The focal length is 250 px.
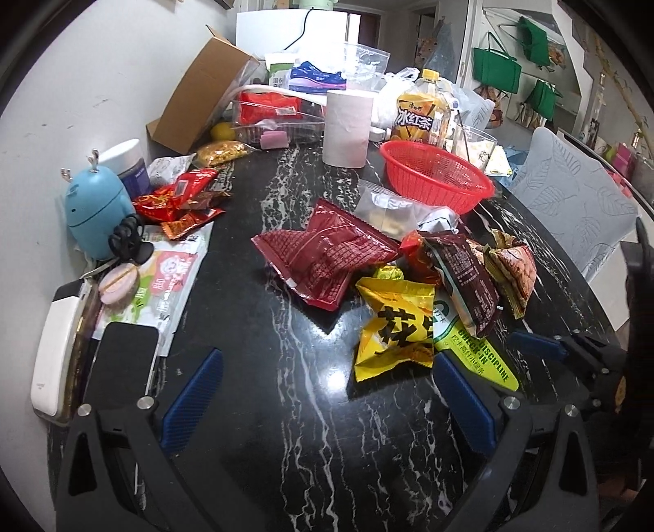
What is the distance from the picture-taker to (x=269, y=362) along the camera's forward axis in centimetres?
17.0

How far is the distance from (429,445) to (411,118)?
46.4cm

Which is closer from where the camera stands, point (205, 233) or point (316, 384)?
point (316, 384)

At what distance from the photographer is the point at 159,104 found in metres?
0.356

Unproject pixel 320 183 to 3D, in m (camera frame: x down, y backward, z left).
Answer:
(-0.136, -0.349, 0.008)

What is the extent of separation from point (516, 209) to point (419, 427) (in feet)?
1.527

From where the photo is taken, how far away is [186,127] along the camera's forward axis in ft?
1.162

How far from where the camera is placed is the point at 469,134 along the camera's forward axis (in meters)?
0.380

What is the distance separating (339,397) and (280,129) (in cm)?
47.0

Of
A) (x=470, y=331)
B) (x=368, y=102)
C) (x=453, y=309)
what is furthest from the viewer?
(x=368, y=102)

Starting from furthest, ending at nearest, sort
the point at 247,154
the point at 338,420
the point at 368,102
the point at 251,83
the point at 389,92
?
the point at 251,83, the point at 389,92, the point at 247,154, the point at 368,102, the point at 338,420

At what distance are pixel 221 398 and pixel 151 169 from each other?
0.375 metres

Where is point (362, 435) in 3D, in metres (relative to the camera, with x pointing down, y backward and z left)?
(0.103, -0.139, -0.024)

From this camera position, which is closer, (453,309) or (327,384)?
(327,384)

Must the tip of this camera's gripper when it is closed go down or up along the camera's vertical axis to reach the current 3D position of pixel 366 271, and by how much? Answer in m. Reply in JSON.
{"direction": "up", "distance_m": 0.039}

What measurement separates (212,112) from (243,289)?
14.90 inches

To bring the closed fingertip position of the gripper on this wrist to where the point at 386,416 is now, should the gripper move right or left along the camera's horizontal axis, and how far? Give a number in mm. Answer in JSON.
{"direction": "right", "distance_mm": 41}

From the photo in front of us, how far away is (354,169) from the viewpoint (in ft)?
1.298

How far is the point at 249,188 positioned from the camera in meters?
0.331

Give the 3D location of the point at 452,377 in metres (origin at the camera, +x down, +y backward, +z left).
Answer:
(0.040, -0.086, -0.051)

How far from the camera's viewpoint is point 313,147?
0.457m

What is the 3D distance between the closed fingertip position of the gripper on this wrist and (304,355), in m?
0.053

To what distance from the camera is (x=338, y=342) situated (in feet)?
0.609

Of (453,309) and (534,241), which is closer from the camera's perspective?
(453,309)

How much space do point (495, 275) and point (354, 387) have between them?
174 mm

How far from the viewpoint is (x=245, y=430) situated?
0.135m

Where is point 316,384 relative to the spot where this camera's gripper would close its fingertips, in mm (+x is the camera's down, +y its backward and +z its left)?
(39, -32, 6)
